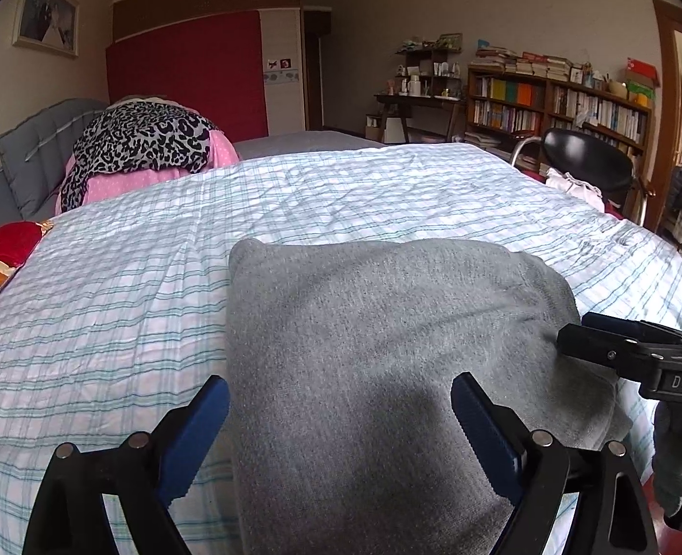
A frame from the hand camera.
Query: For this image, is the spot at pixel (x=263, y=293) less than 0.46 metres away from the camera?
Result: Yes
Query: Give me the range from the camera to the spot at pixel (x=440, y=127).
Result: 2.82 metres
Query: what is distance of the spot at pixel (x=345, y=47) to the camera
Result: 3.80 metres
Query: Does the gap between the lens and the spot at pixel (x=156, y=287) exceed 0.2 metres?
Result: Yes
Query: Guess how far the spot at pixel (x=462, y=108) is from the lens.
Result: 2.26 metres
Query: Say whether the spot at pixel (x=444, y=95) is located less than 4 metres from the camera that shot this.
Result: Yes
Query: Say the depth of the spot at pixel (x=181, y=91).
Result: 2.50 metres
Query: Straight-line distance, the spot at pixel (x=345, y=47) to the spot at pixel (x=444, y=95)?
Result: 2.45 metres
